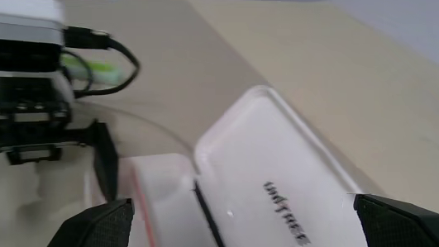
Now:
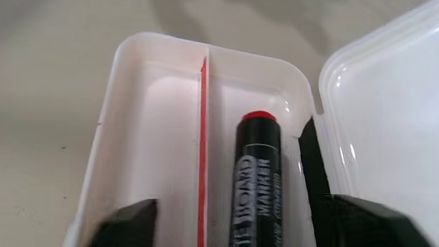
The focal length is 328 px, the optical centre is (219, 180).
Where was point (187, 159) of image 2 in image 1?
[144, 227]
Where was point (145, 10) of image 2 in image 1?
hidden
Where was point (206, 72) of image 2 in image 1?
[141, 175]
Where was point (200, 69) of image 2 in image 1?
[137, 174]
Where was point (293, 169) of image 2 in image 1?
[205, 216]
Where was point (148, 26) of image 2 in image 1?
hidden
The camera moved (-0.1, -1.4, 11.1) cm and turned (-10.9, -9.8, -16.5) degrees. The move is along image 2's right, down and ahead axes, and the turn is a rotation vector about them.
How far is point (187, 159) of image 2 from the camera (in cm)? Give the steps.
Match in image 1: (144, 227)
Lens distortion: small
With the camera's turn undone = (144, 227) rotated by (10.9, 9.8, 16.5) degrees = (200, 150)
Parallax in x = 200 - 187 = 13 px
Pixels from centre = 200 - 219 = -19 px
Depth = (focal length * move right - pixels from centre * move ahead) / parallax = (328 * (-0.1) - (-19) * 11.1) / 13 = (-32.8 - (-210.9)) / 13 = 178.1 / 13 = 13.7 cm
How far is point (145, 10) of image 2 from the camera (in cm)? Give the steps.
Match in image 1: hidden, so can't triangulate
Estimated depth ≈ 19.6 cm
